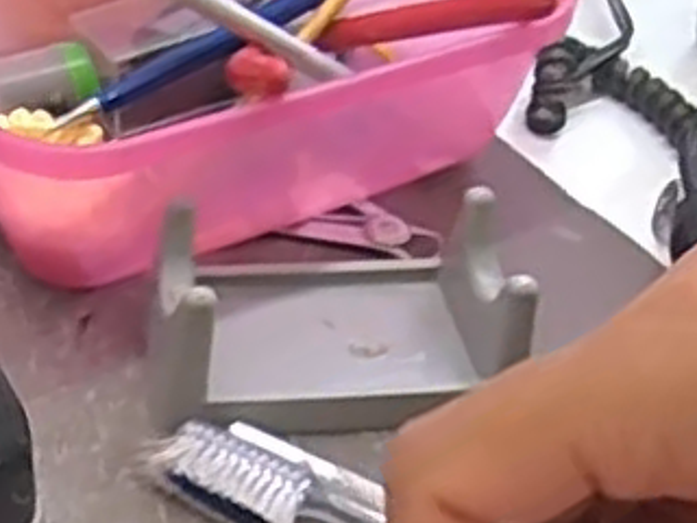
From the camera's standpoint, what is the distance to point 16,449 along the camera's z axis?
24.5cm

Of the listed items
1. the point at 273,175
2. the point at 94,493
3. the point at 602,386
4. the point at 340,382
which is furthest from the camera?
the point at 273,175

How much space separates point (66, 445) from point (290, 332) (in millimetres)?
70

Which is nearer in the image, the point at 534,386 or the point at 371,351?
the point at 534,386

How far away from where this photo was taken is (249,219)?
36.7 centimetres

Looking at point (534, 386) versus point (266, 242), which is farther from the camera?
point (266, 242)

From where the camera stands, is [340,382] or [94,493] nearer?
[94,493]

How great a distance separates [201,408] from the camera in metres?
0.313

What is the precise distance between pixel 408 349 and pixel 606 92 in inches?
6.83

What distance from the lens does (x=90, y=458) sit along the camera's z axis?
304 mm

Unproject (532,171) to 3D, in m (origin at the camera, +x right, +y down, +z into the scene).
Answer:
(0.061, -0.030, 0.426)

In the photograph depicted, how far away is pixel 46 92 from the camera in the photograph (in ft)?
1.211

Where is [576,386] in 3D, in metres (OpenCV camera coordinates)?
(0.028, 0.016, 0.163)

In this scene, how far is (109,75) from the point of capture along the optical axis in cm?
37.8

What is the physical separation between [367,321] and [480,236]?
0.039 m

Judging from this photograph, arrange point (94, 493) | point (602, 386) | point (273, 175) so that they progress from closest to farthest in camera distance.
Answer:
1. point (602, 386)
2. point (94, 493)
3. point (273, 175)

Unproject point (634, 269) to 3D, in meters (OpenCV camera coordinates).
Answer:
(0.087, 0.002, 0.398)

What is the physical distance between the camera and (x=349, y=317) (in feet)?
1.149

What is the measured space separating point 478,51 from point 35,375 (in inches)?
6.15

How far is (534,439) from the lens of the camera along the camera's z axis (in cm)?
16.5

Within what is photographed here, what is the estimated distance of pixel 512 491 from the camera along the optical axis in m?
0.168

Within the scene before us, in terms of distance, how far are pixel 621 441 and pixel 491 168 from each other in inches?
10.48

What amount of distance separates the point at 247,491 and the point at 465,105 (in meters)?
0.170
